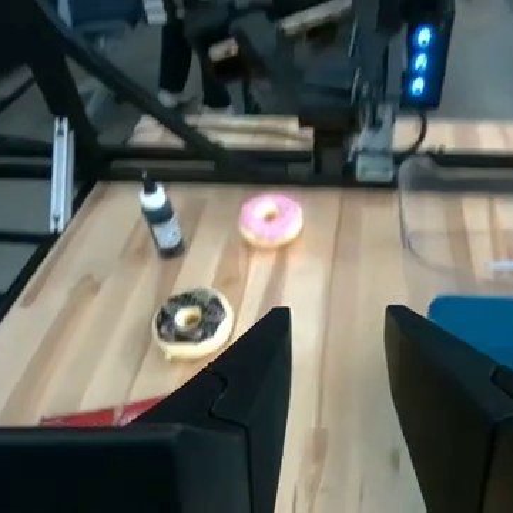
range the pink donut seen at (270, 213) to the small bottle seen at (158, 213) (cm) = 14
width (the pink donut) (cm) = 8
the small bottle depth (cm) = 53
